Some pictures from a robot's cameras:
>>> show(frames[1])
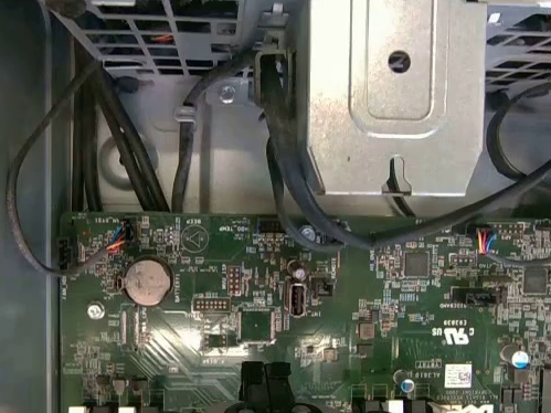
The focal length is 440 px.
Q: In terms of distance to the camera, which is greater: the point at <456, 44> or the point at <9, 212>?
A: point at <9, 212>
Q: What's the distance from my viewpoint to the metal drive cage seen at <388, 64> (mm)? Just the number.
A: 119
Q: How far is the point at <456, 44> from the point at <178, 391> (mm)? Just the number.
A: 175
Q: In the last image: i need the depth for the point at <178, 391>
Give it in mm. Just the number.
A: 196
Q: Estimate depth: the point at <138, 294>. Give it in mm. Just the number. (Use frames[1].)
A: 187
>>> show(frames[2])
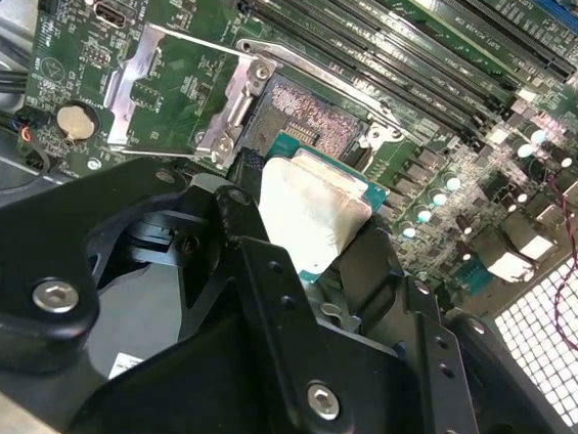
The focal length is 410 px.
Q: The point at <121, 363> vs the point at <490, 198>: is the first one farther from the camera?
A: no
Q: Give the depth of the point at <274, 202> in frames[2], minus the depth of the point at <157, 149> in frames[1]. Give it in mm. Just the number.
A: -67
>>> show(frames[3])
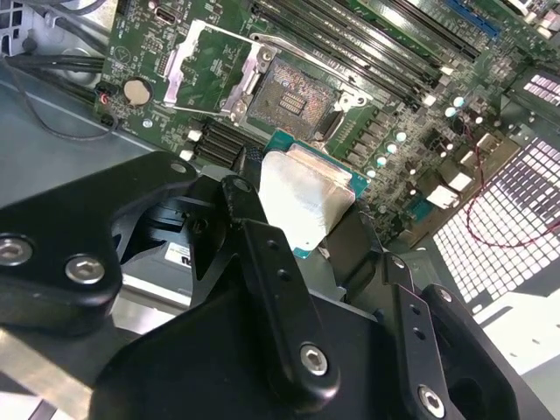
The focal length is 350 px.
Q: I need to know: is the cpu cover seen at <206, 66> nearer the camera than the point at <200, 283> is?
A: no
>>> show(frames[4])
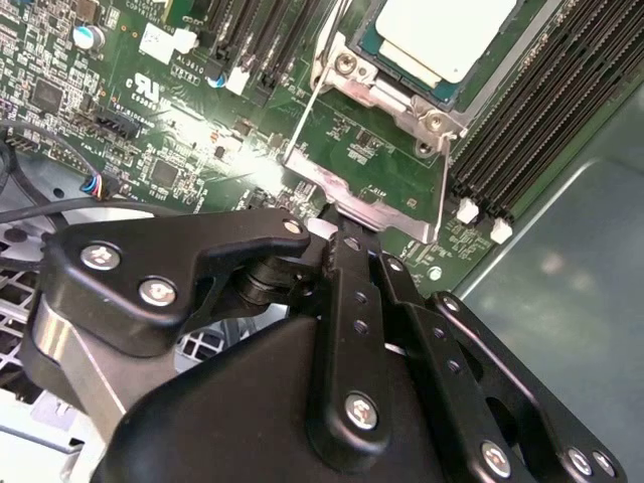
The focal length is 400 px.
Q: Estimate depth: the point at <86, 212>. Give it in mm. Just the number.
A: 218
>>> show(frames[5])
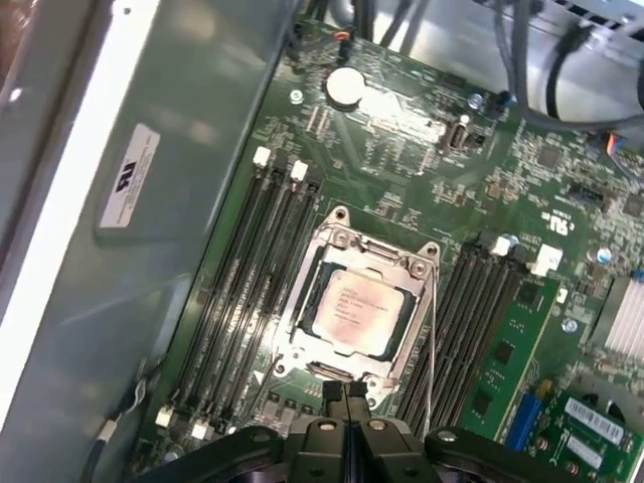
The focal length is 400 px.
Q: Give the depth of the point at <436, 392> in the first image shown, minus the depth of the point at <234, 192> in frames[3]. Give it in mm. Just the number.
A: 106
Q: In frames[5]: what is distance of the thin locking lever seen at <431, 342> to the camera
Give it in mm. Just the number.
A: 225
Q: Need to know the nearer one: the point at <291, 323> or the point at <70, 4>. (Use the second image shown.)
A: point at <291, 323>
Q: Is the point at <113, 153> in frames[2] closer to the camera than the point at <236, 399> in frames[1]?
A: no
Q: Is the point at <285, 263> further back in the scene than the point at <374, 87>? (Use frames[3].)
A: no
